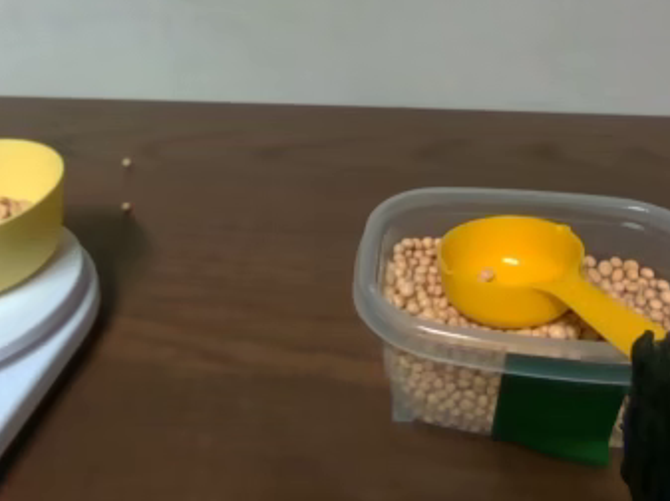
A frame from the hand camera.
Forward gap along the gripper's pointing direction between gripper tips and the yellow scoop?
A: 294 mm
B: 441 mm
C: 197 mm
C
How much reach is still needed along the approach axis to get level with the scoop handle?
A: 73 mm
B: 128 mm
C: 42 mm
B
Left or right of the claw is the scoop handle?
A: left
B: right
B
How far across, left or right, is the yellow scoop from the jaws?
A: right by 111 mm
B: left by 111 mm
A
